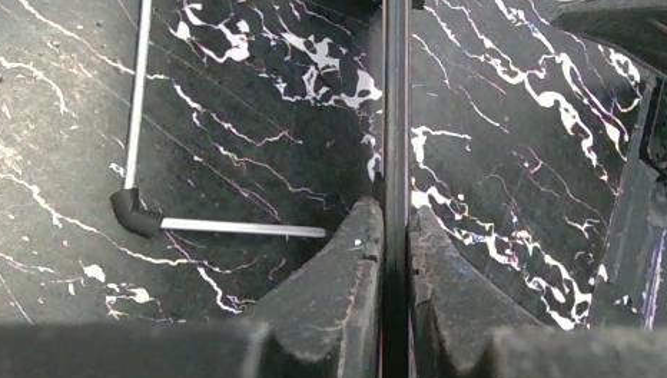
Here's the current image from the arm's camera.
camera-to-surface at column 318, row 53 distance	359 mm
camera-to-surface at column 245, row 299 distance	313 mm
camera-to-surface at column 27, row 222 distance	271 mm
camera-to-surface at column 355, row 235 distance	115 mm
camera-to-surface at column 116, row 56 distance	299 mm
